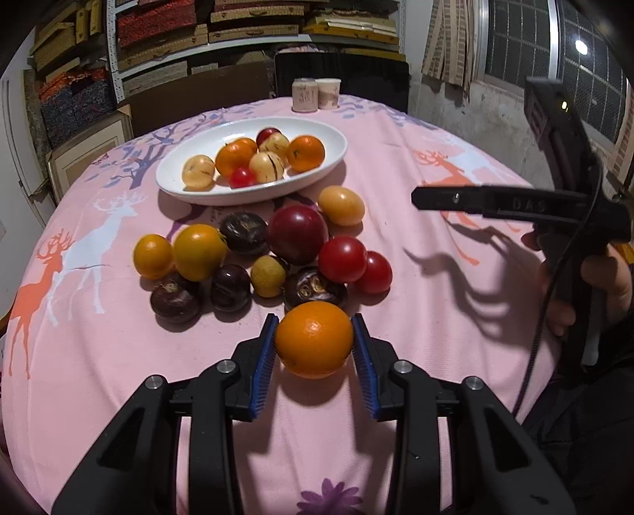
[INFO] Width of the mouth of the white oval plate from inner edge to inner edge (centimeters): 25cm
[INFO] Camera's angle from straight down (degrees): 43°
